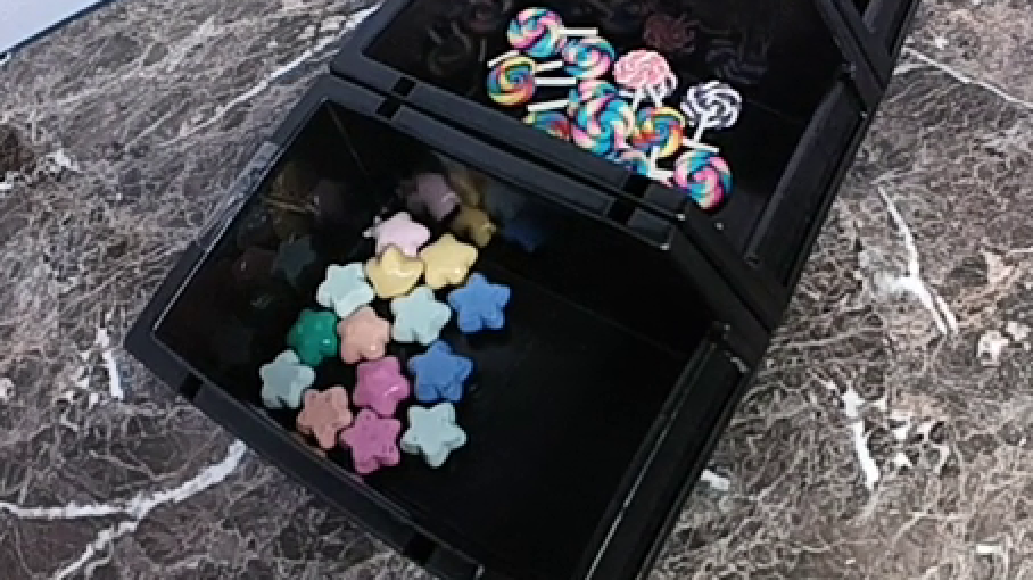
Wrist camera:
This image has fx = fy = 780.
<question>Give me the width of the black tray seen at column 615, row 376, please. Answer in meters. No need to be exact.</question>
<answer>~0.12 meters.</answer>
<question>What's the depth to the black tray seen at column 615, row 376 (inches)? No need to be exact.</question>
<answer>~11 inches.</answer>
